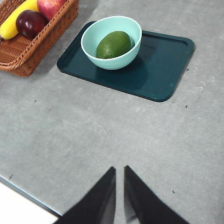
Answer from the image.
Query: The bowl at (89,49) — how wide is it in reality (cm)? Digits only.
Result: 11.4
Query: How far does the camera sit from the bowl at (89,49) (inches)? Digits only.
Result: 17.7
